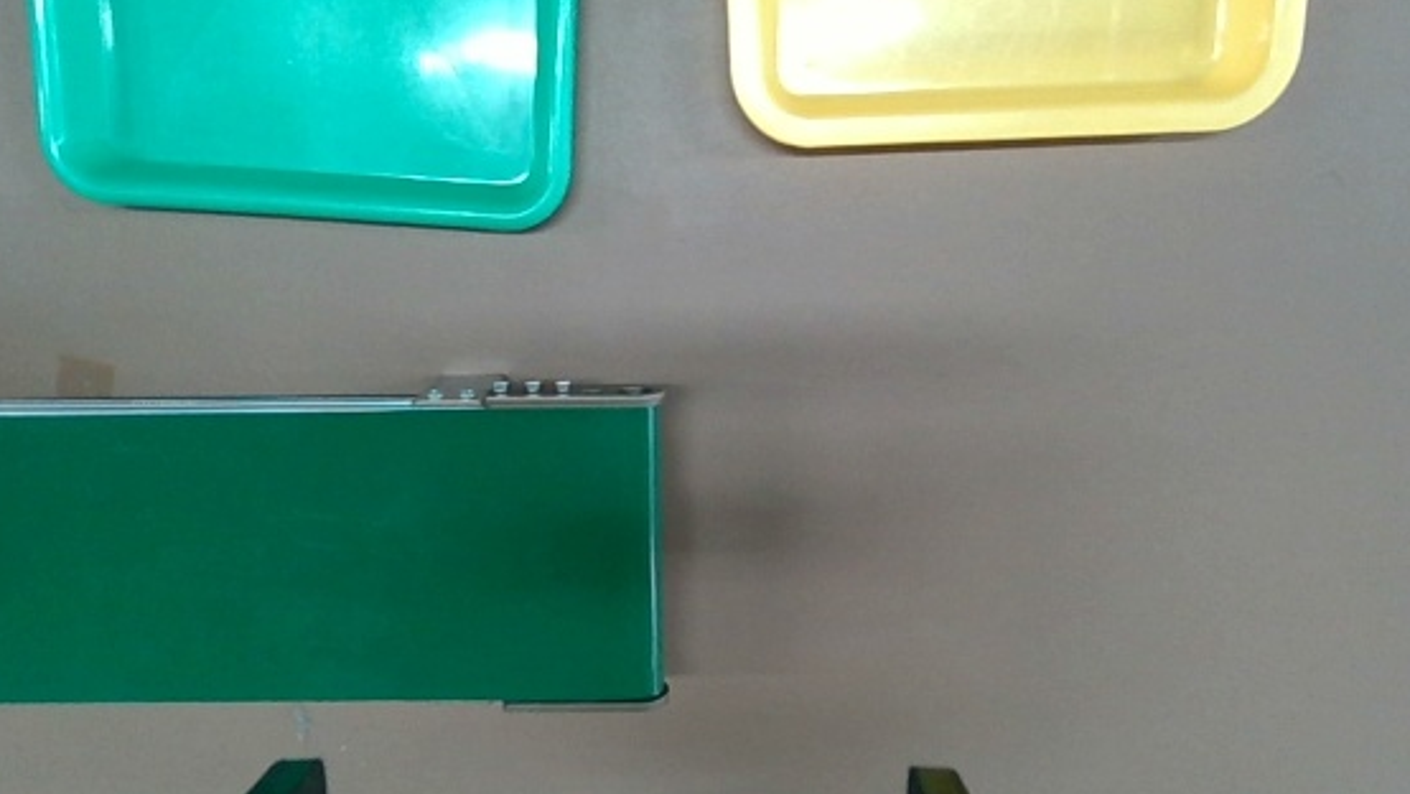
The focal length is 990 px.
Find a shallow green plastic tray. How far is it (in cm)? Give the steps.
Location: (296, 16)
Endpoints: (31, 25), (573, 25)
Size in the image = 573 - 31 = 542 px
Actual size ≈ 25.4 cm
Depth = focal length × actual size / size in the image = 990 × 25.4 / 542 = 46.4 cm
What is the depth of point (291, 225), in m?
0.501
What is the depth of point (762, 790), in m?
0.582
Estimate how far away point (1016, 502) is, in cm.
53.8
